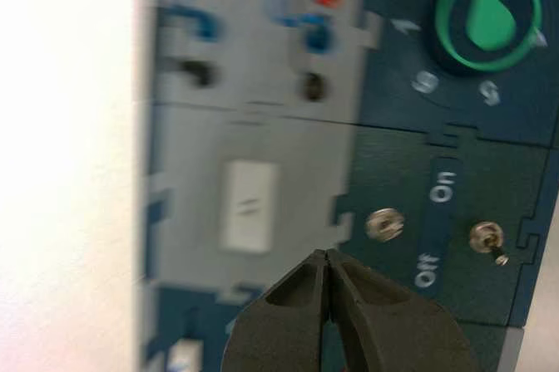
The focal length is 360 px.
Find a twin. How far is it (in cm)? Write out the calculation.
Position in the image: (487, 239)
Endpoints: (471, 248), (502, 241)
Size in the image = sqrt((502 - 471)^2 + (248 - 241)^2) = 32 px
Physical size ≈ 1.6 cm
Distance = focal length * physical size / size in the image = 360 * 1.6 / 32 = 18.0 cm
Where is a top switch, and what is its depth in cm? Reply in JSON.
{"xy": [385, 224], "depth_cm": 19.4}
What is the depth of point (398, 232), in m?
0.195
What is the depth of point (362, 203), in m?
0.193
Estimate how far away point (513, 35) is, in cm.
15.5
